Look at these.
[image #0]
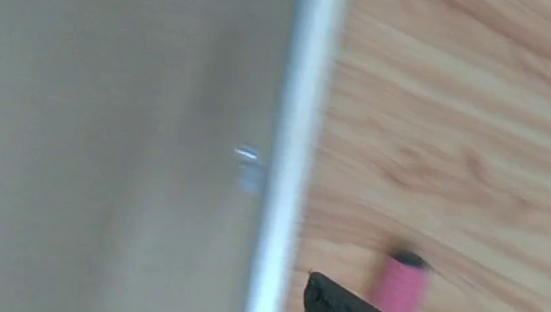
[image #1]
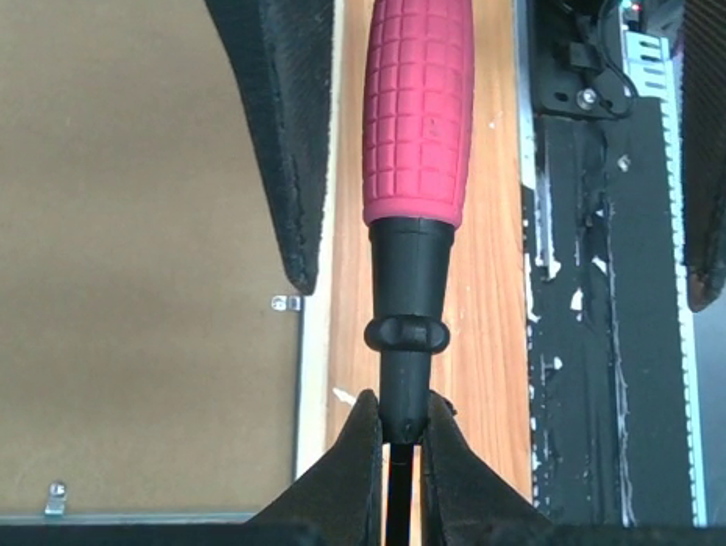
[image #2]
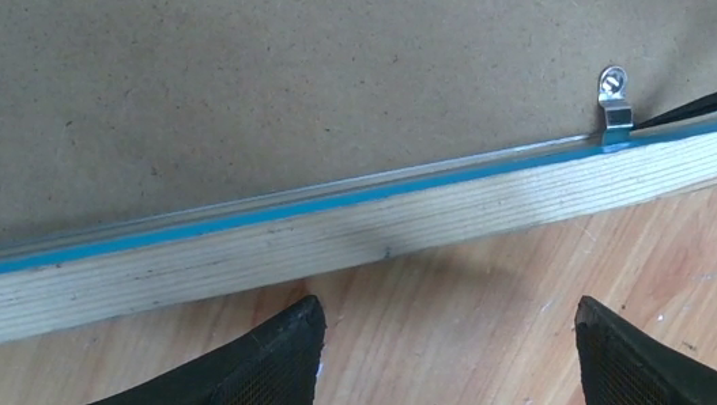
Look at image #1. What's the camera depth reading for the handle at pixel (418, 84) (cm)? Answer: About 12.5 cm.
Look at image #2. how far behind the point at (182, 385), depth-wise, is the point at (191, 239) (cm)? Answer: About 4.6 cm.
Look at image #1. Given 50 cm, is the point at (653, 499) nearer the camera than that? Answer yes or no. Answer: Yes.
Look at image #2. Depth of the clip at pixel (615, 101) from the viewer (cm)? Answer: About 14.7 cm.
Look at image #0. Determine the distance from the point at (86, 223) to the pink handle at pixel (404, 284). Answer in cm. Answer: About 17.3 cm.
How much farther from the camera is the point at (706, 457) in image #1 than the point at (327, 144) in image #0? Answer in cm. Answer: 13.0 cm.
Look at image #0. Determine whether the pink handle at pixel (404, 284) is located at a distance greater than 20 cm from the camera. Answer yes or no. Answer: Yes.
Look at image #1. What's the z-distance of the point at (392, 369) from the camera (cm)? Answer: About 12.2 cm.
